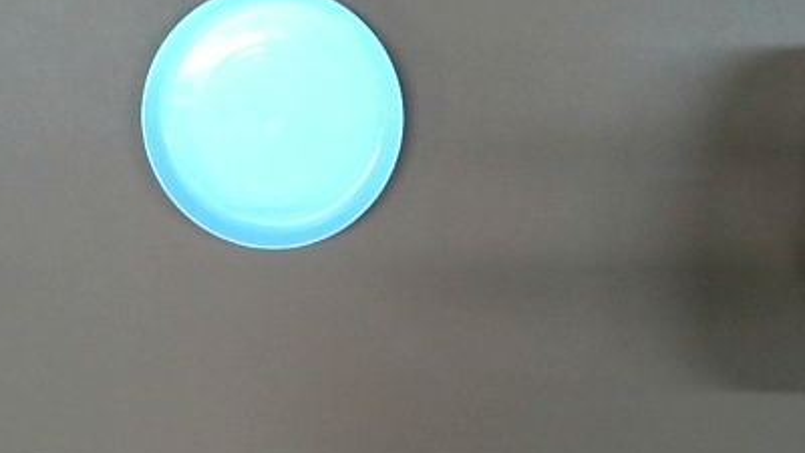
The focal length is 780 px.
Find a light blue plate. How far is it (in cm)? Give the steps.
Pixel: (270, 91)
Edge pixels: (143, 117), (403, 117)
Size in pixels = 403 − 143 = 260 px
Actual size ≈ 18.4 cm
Distance = focal length × actual size ÷ size in pixels = 780 × 18.4 ÷ 260 = 55.2 cm
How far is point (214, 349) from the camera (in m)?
0.599
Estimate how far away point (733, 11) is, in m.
0.544
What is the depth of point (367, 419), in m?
0.605
